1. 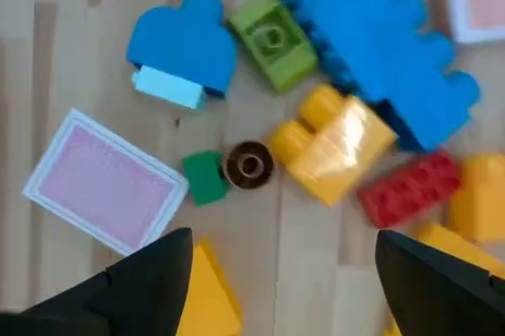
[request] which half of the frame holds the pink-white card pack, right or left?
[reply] left
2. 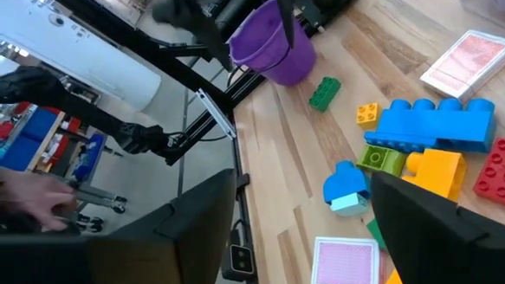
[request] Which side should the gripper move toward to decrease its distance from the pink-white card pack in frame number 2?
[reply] right
